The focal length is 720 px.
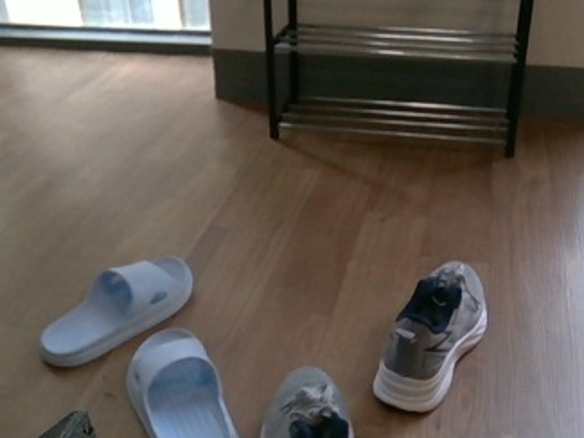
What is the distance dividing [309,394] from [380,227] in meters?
0.554

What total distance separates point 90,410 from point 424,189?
0.745 metres

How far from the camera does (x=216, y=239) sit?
1.178 m

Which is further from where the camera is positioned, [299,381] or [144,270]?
[144,270]

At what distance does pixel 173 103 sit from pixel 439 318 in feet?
3.774

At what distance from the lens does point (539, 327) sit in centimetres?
93.0

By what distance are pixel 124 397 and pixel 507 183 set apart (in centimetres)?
82.7

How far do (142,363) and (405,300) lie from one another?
0.381 meters

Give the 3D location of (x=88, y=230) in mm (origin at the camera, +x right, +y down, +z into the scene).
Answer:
(-340, 22, 1225)

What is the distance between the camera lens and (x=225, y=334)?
946 mm

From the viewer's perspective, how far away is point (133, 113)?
1726mm

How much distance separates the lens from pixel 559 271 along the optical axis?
41.46 inches

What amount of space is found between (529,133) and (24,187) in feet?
3.417

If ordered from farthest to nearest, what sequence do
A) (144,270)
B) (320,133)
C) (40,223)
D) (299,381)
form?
(320,133), (40,223), (144,270), (299,381)

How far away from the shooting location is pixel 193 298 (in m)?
1.022

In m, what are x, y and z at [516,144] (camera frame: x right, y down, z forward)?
(0.475, -0.156, 1.502)

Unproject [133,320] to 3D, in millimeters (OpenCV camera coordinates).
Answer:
(-206, 134, 943)

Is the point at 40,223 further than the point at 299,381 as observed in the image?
Yes

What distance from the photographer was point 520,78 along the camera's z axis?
1474 mm

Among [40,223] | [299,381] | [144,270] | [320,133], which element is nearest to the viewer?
[299,381]

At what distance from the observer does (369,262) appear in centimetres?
110.2

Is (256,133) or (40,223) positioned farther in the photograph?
(256,133)

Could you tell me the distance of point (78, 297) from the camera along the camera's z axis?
3.440 feet
